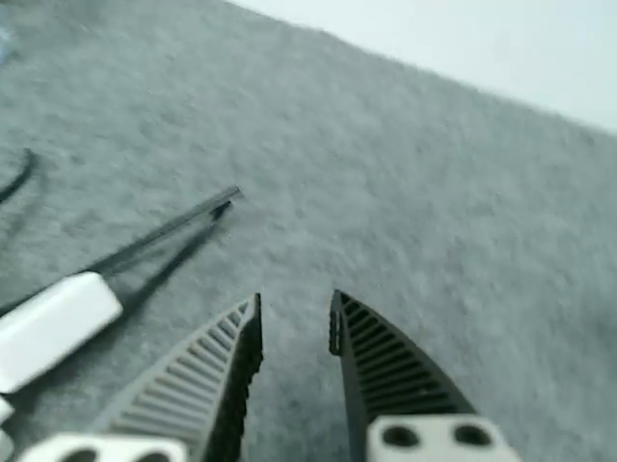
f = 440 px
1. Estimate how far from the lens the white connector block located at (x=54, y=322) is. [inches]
5.4
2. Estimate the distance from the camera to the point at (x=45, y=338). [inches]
5.3
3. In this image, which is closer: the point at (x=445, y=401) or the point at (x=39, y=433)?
point at (x=445, y=401)
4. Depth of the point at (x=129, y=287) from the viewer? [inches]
6.9
